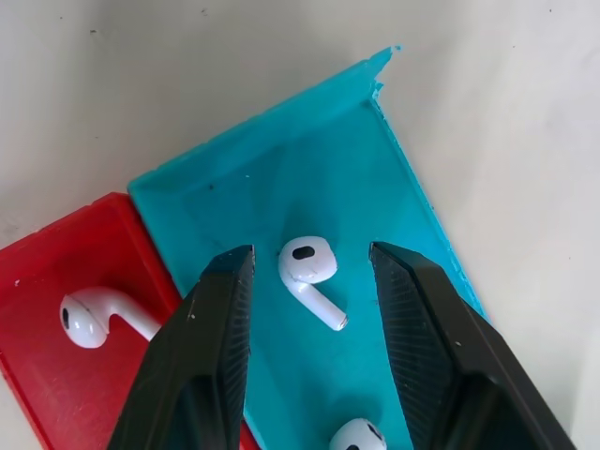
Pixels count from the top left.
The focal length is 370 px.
The z-distance from the camera to the surface at (581, 46) is 132 mm.
From where the picture was taken, the earbud located at (309, 270) is about 120 mm away.
From where the picture was taken, the surface at (287, 115) is about 109 mm away.
The distance from the camera to the blue tray located at (375, 197) is 127 mm.
The straight-line distance between the blue tray located at (375, 197) and the earbud located at (309, 270) is 34 mm.
The distance between the lens and the surface at (329, 55) is 132 mm.
